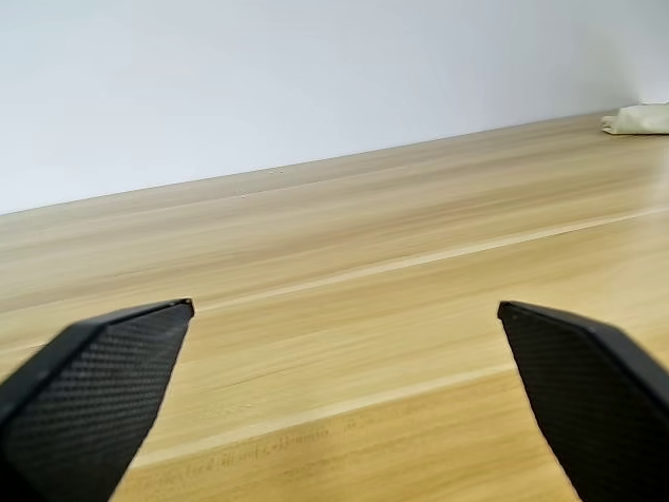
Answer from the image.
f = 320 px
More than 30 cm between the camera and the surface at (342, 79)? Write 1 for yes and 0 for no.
1

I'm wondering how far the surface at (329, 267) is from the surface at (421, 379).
Approx. 13.4 cm

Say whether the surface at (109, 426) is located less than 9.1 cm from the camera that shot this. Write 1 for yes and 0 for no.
1

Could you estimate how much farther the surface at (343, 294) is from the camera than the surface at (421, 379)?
Approx. 7.5 cm

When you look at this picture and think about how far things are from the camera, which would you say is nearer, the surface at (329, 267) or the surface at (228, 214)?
The surface at (329, 267)

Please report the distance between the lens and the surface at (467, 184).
Approx. 41.0 cm

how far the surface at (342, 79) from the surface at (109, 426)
Approx. 57.7 cm

